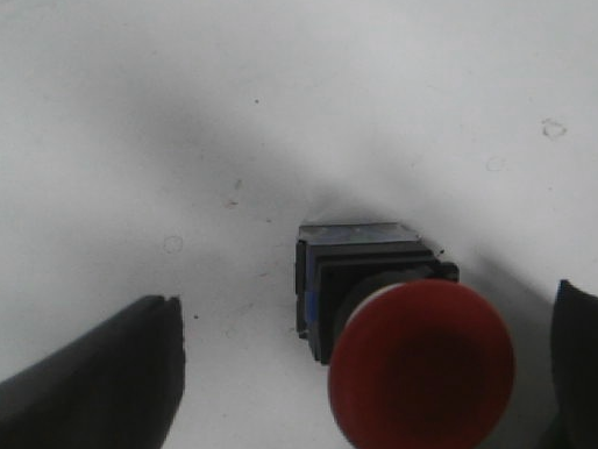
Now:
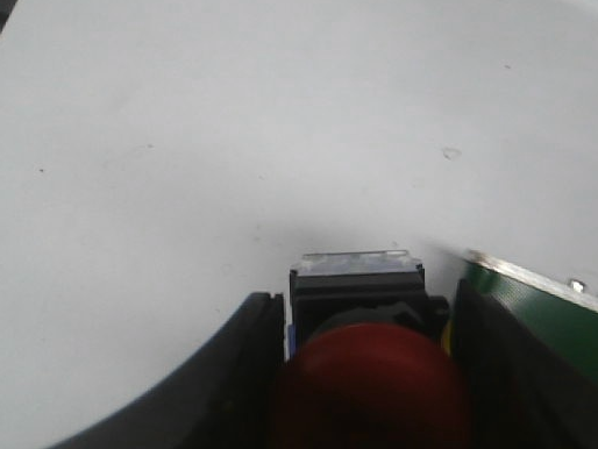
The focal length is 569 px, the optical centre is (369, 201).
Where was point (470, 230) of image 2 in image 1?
[548, 249]
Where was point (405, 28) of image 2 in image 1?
out of view
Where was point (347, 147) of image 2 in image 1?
[409, 83]
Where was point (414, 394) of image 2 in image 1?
moved
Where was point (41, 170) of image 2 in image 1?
out of view
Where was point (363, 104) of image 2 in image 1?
[452, 17]
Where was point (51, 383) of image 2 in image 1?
out of view
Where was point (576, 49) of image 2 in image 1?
out of view
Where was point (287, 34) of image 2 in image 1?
out of view
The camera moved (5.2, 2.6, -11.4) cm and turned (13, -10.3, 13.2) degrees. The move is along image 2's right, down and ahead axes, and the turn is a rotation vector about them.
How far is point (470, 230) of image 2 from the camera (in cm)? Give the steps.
Match in image 1: (548, 249)
Lens distortion: small
Without the rotation = (548, 249) rotated by (-13, 10.3, -13.2) degrees = (701, 331)
Shift in x = 701 - 470 = 231 px
Pixels from centre = 701 - 369 = 332 px
Depth = (focal length × move right - pixels from centre × move ahead) / shift = (569 × 5.2 - 332 × (-11.4)) / 231 = (2958.8 - (-3784.8)) / 231 = 6743.6 / 231 = 29.2 cm
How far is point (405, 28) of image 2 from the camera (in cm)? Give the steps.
Match in image 1: out of view, so can't triangulate
Depth ≈ 30.0 cm
